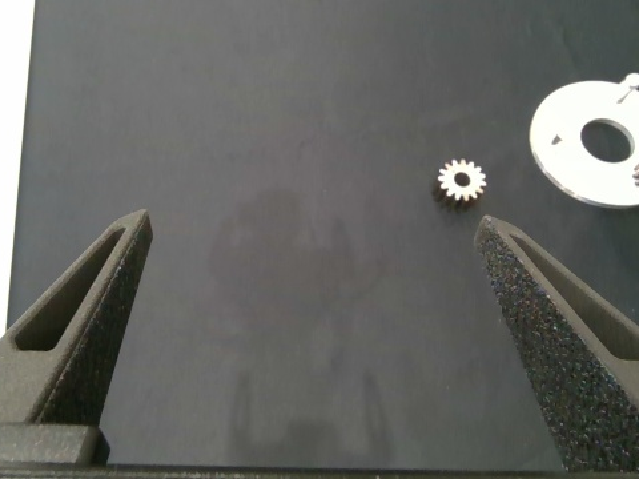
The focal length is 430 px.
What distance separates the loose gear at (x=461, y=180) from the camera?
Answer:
roughly 0.42 metres
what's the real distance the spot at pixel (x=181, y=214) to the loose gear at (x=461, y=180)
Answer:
roughly 0.27 metres
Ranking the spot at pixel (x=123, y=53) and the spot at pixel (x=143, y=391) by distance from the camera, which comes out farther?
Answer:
the spot at pixel (x=123, y=53)
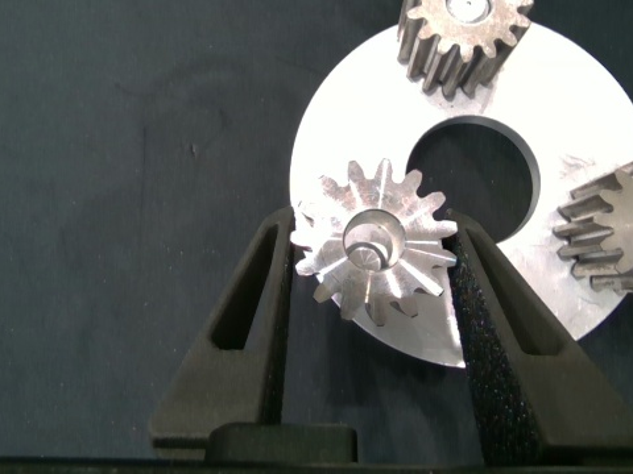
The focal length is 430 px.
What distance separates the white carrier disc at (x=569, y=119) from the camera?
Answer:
roughly 0.16 metres
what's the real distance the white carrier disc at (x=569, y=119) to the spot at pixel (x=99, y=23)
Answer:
roughly 0.20 metres
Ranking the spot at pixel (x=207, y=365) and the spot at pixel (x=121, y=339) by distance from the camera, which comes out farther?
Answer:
the spot at pixel (x=121, y=339)
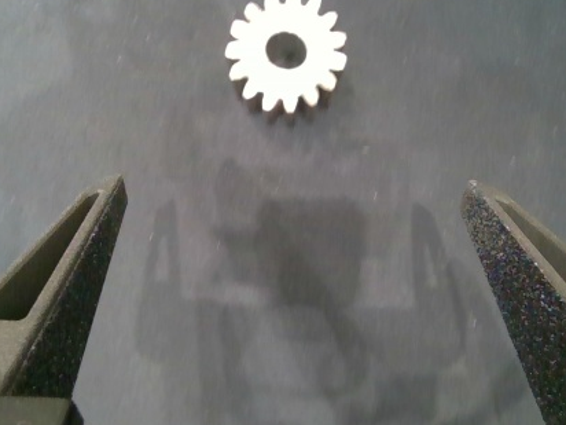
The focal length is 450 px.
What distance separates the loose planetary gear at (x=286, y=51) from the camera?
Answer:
roughly 0.16 metres
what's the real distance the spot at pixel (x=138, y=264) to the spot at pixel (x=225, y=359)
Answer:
roughly 0.05 metres
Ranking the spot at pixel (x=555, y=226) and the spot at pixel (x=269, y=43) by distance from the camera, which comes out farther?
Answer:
the spot at pixel (x=555, y=226)
